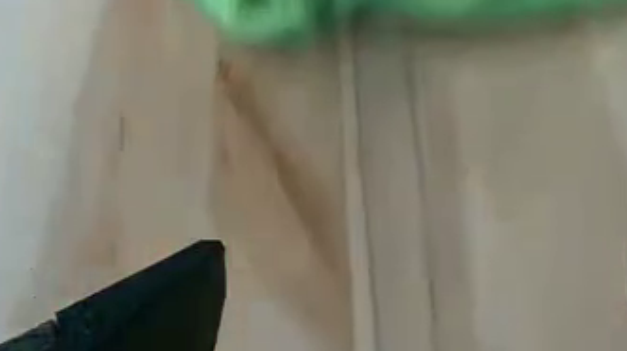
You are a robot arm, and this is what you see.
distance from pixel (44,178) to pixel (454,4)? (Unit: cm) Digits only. 15.8
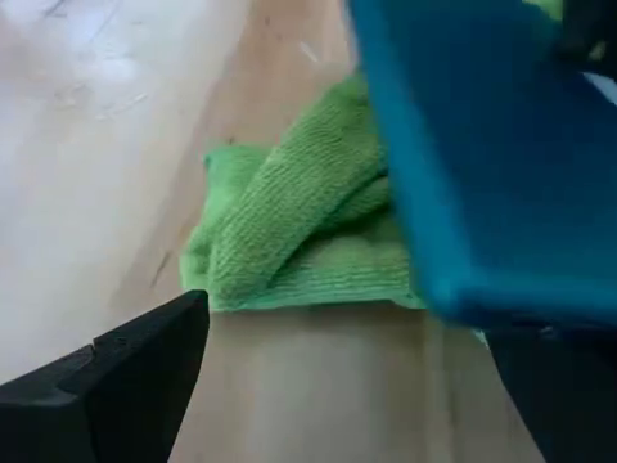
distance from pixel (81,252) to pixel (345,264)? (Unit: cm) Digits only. 10.2
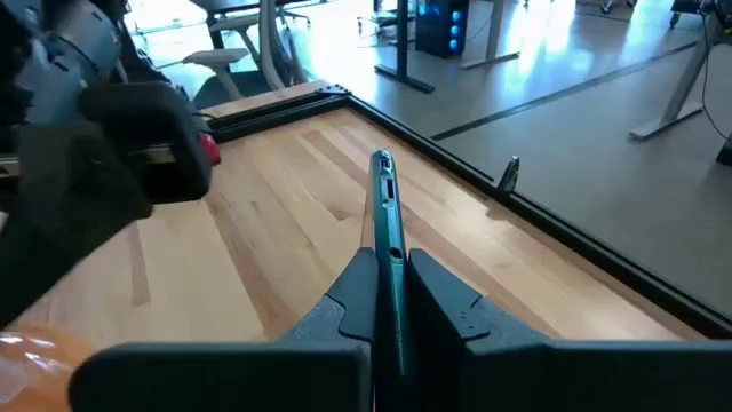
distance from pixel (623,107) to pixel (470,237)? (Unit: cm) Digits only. 271.0
